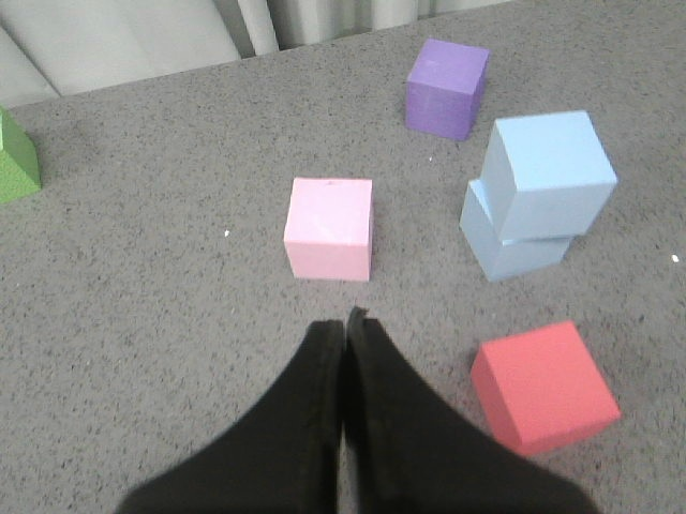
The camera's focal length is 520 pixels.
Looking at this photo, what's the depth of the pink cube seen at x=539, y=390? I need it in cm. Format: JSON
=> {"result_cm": 31.0}
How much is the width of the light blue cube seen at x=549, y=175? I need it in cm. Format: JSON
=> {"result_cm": 8.5}
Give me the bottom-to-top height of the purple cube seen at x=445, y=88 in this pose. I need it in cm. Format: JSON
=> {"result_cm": 6.0}
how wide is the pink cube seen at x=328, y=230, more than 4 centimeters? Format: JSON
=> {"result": true}
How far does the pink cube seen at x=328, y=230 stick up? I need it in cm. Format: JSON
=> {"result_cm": 6.0}
